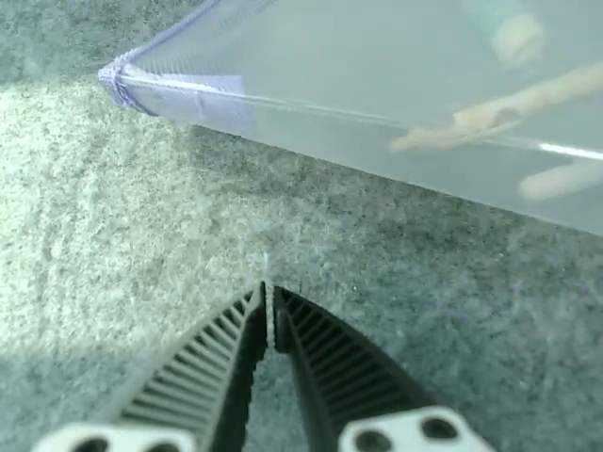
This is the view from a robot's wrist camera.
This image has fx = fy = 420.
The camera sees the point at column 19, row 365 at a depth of 15.8 cm.
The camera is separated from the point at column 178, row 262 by 17.1 cm.
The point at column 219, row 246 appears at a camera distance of 17.3 cm.
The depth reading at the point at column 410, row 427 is 7.1 cm.
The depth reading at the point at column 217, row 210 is 17.8 cm.
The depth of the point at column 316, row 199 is 17.9 cm.
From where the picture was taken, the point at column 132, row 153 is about 19.0 cm away.
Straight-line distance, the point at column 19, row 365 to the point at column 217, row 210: 9.3 cm.
